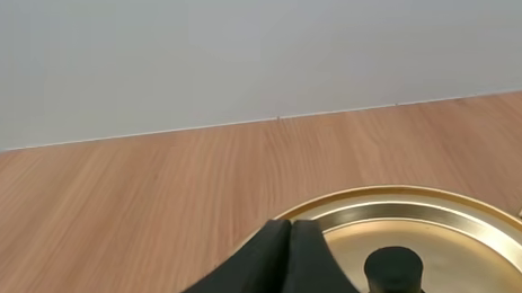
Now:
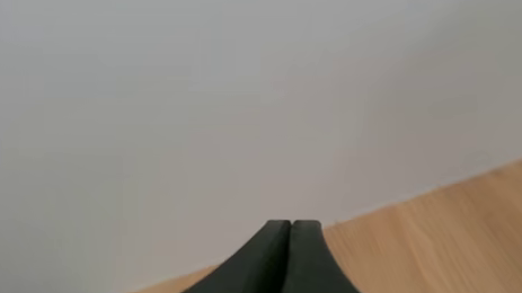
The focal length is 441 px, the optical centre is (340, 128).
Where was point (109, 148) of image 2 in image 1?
out of view
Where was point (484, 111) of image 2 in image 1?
[463, 27]
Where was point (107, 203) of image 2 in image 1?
[11, 26]
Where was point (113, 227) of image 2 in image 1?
[14, 59]
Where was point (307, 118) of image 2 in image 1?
out of view
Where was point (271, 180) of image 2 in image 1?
[213, 48]
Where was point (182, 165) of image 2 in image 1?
[112, 1]
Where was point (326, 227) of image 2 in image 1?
[265, 120]
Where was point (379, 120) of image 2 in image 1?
[349, 6]
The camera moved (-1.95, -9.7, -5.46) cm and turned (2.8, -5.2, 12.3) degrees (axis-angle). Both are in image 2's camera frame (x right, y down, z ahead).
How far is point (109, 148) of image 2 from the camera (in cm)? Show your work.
Same point in image 1: out of view, so can't triangulate
Estimated depth: about 46.7 cm
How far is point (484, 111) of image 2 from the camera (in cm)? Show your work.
Same point in image 1: (463, 27)
Lens distortion: small
Corrected for the turn = (463, 27) rotated by (-2.8, 5.2, -12.3) degrees = (483, 18)
Parallax in y = 18 - 111 = -93 px
Pixels from centre = 18 - 128 = -110 px
Depth = (focal length * move down - pixels from centre * move ahead) / parallax = (441 * (-9.7) - (-110) * (-5.46)) / (-93) = (-4277.7 - 600.6) / (-93) = -4878.3 / (-93) = 52.5 cm
